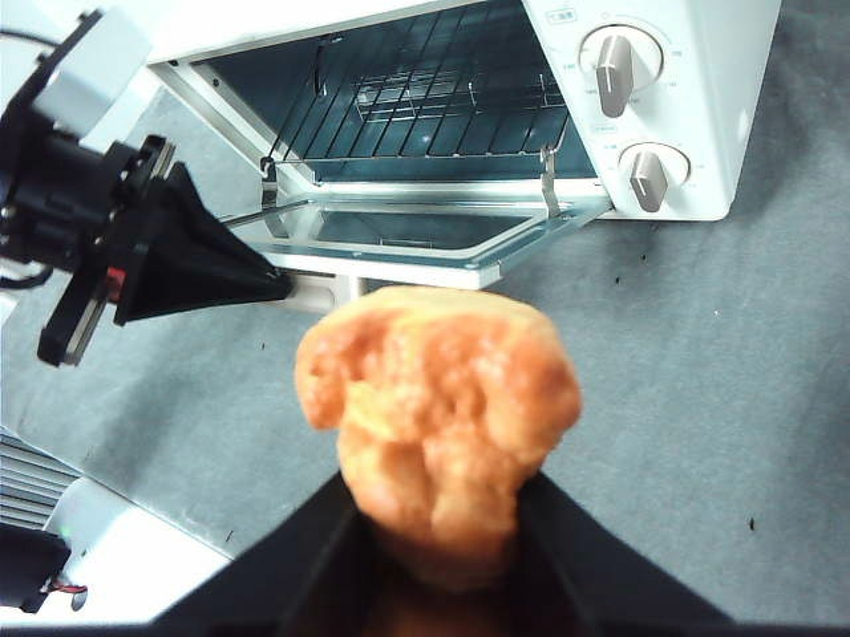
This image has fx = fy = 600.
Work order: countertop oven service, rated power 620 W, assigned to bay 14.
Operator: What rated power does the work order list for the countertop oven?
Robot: The work order lists a rated power of 620 W.
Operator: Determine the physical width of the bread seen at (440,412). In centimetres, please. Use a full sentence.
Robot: A gripper closing on the bread seen at (440,412) needs an opening of about 3.9 centimetres.
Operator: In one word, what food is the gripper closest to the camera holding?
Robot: Bread
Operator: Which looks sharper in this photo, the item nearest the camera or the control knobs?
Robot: The control knobs
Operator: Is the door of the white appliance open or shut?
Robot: Open
